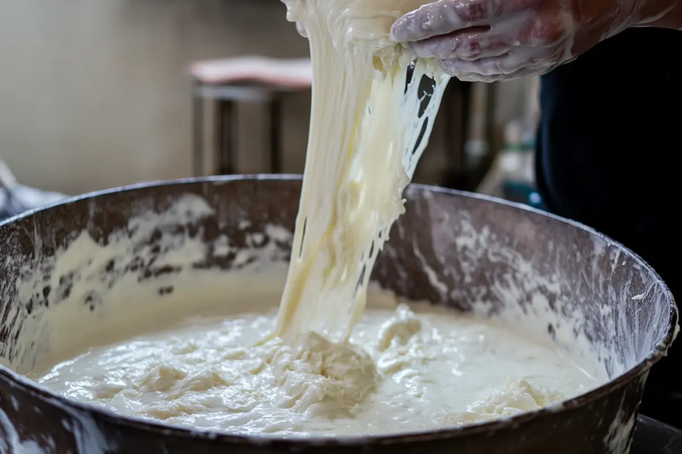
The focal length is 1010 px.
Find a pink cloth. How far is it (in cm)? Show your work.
Location: (255, 71)
Edge pixels: (190, 69), (311, 72)
Span in the image = √((311 − 190)² + (72 − 69)²) = 121 px
Real span ≈ 30.0 cm
Distance = focal length × real span / span in the image = 1010 × 30.0 / 121 = 250.4 cm
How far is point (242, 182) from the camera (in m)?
1.550
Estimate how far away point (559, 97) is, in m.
1.518
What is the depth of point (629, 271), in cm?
128.5
